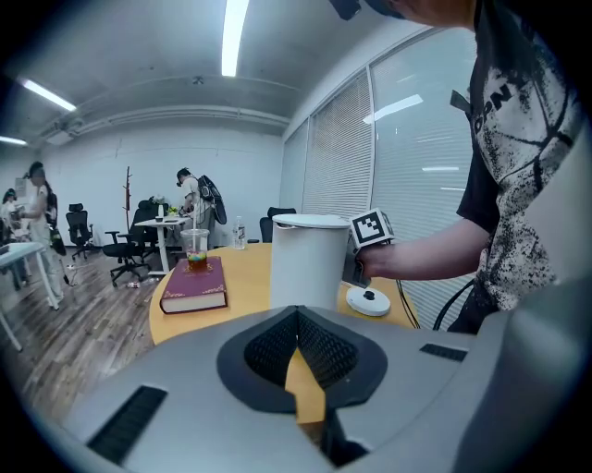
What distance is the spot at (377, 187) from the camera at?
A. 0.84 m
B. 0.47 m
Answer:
A. 0.84 m
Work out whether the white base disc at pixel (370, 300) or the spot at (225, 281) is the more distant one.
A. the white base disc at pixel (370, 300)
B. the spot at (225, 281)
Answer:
B. the spot at (225, 281)
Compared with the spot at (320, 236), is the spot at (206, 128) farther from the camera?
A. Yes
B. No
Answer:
A. Yes
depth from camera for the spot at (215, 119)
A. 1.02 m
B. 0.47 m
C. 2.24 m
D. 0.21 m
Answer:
C. 2.24 m
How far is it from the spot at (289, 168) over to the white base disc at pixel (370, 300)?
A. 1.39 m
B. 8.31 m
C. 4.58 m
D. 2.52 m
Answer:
D. 2.52 m
